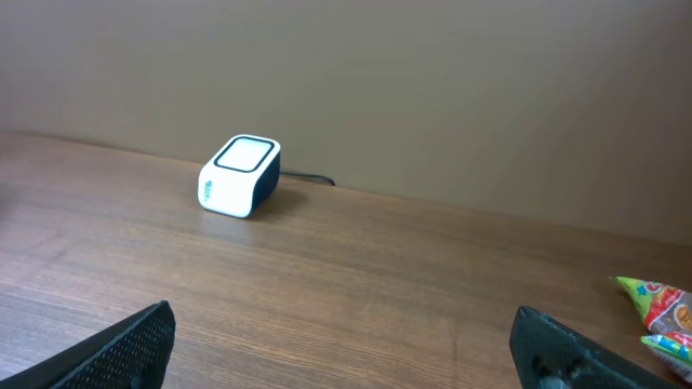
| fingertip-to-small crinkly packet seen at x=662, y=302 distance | 44.0 centimetres |
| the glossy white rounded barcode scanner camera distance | 49.8 centimetres |
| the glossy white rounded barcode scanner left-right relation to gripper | Left |
